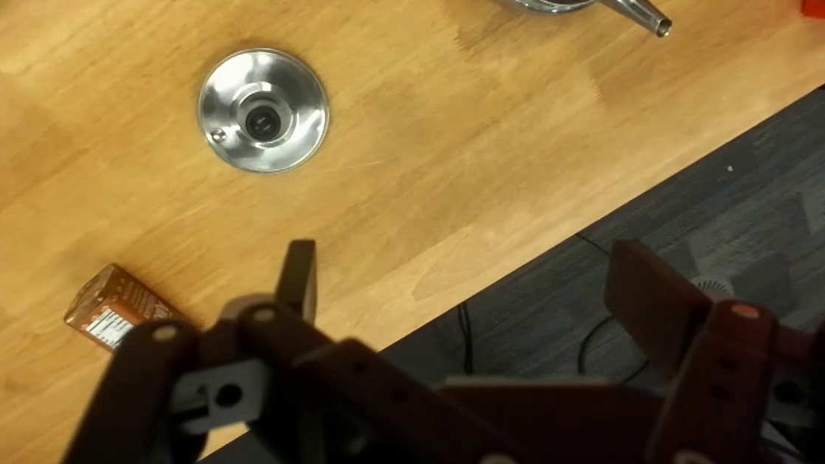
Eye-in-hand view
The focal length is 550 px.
<question>How wide do my fingers need to spread to hold the lid at (270, 94) (centimetres)?</question>
<answer>9.5</answer>
<question>distance from camera to the table at (411, 181) (centimetres)?</question>
<answer>45.6</answer>
